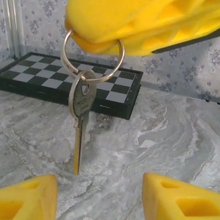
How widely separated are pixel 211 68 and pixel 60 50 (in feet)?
1.473

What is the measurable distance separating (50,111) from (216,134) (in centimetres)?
36.6

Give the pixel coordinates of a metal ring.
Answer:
[92, 56]

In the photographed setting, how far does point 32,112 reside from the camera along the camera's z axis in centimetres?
50.3

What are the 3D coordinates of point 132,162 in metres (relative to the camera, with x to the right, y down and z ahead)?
(0.040, 0.093, 0.420)

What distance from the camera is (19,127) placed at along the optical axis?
17.92 inches

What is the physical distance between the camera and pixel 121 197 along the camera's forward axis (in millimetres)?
359

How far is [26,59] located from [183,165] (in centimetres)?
48.3

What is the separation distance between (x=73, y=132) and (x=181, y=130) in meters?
0.231

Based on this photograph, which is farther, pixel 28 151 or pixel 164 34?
pixel 28 151

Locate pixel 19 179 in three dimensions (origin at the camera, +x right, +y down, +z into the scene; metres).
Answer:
(-0.142, 0.110, 0.356)

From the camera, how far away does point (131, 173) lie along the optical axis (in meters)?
0.401

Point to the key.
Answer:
(79,129)

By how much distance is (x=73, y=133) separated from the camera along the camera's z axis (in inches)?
18.24

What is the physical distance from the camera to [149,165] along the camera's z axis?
0.421m

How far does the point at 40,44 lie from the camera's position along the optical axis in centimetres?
74.5

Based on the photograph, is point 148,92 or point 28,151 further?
point 148,92

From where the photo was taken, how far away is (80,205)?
0.337 m

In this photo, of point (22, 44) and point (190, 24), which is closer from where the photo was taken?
point (190, 24)
